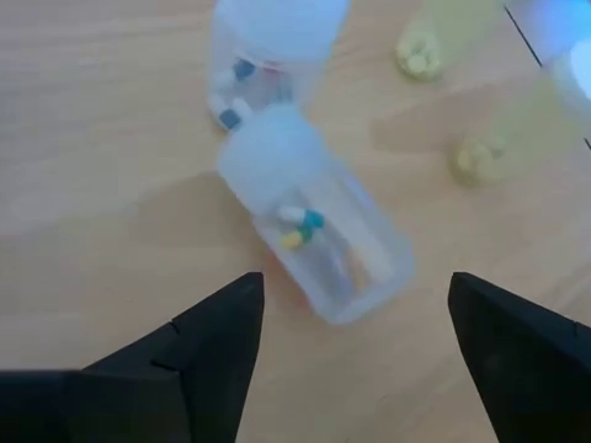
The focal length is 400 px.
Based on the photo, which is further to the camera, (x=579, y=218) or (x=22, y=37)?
(x=579, y=218)

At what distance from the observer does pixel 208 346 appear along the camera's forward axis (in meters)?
0.069

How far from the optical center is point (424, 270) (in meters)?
0.148

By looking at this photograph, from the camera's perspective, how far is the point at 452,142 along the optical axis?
6.70 inches

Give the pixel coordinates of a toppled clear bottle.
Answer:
(314, 230)

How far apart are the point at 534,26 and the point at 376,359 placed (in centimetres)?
29.1

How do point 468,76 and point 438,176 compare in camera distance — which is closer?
point 438,176

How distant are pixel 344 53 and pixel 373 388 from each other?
13.2 centimetres

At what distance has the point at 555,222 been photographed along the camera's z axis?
0.173 meters

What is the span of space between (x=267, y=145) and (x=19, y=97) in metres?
0.080

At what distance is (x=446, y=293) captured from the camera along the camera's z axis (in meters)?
0.147

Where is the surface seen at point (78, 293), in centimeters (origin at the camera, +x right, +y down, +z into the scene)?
(-6.1, 2.0, 11.5)

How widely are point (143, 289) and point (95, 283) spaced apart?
0.013 meters

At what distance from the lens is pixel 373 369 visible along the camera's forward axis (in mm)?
132

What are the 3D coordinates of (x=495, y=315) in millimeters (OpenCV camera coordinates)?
(41, 19, 79)

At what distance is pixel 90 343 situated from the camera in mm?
112

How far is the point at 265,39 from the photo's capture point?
0.106 m
